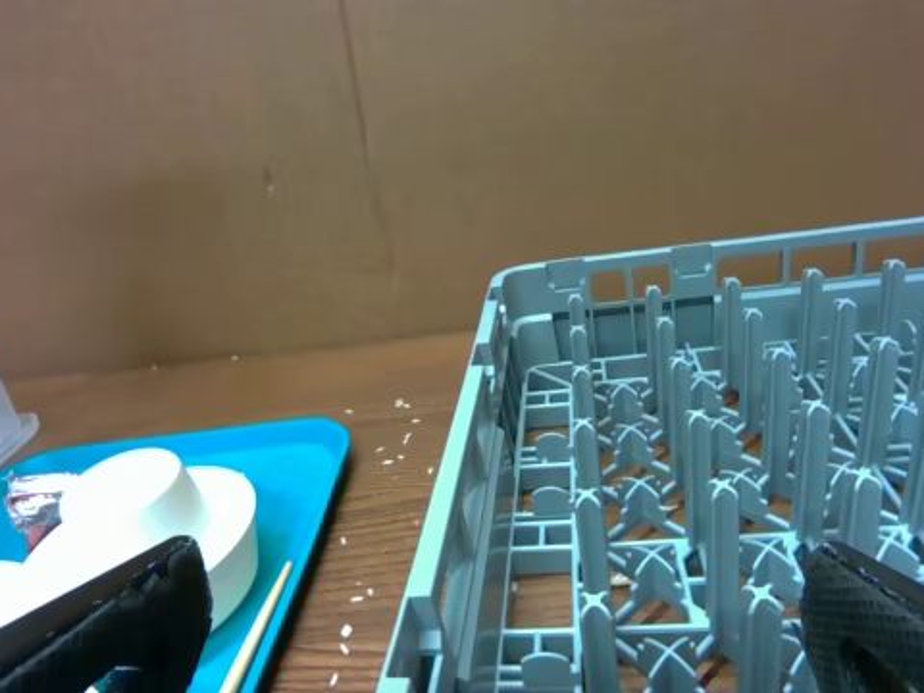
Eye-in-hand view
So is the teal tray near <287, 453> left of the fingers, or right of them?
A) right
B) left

B

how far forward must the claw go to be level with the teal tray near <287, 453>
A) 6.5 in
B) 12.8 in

B

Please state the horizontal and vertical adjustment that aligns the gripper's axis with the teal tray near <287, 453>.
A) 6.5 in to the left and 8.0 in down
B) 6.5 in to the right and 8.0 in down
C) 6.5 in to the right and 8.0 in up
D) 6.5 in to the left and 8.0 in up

A

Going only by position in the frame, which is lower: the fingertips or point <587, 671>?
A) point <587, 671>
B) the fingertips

A

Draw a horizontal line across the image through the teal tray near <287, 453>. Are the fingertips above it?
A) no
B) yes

A

